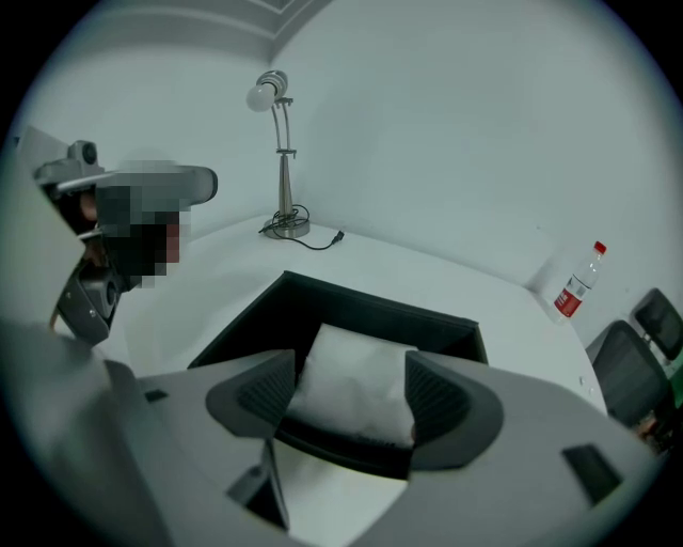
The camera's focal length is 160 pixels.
Let me know the depth of the point at (377, 182).
430 millimetres
Let me know the depth of the point at (457, 296).
298 millimetres
What's the spatial distance between the point at (209, 353) and the point at (396, 183)?
500 millimetres
Next: the point at (302, 233) or the point at (209, 353), which is closer to the camera?
the point at (209, 353)
Given the point at (218, 340) and the point at (396, 183), return the one farther from the camera.
the point at (396, 183)
